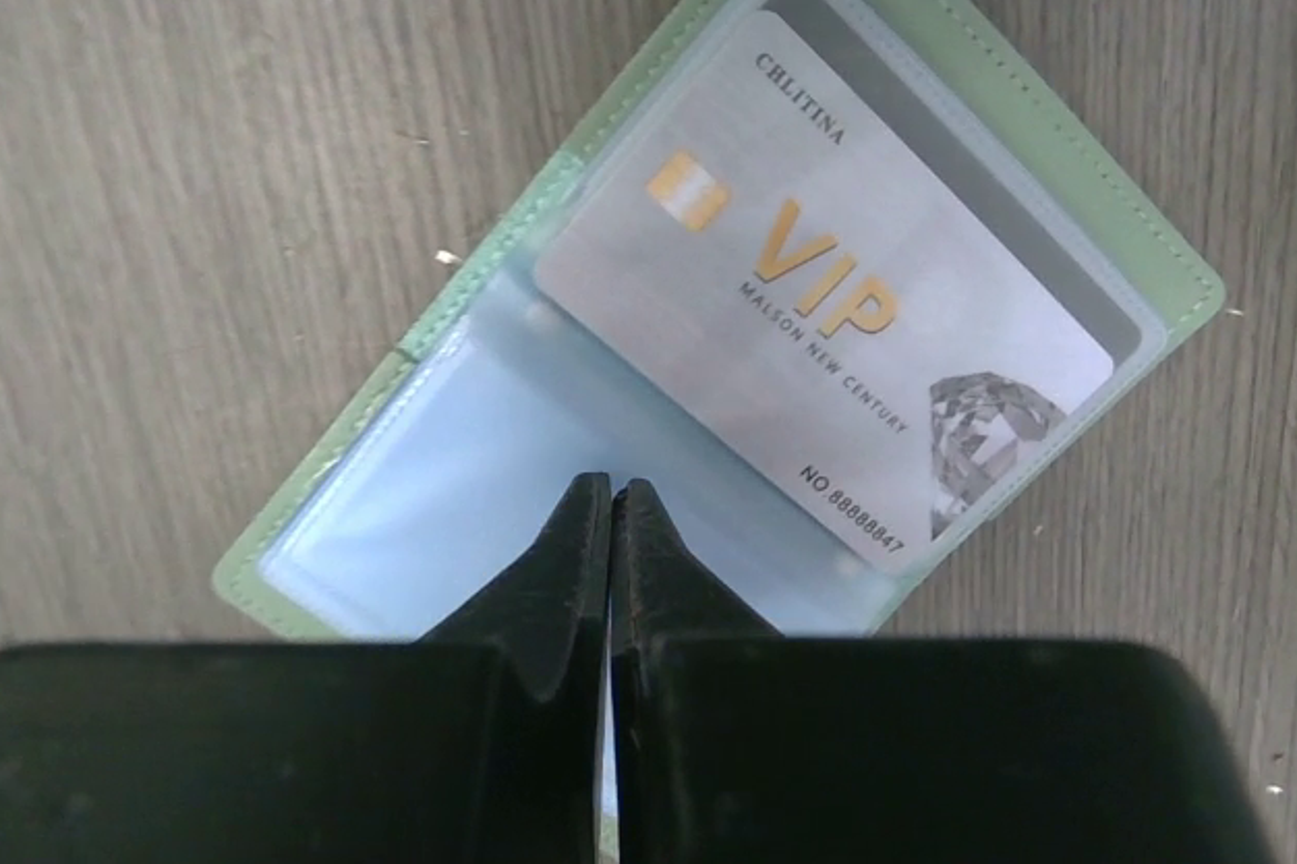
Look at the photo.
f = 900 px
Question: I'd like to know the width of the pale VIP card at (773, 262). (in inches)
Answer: Best guess: 2.1 inches.

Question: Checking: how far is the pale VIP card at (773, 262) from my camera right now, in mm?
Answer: I'd say 142 millimeters.

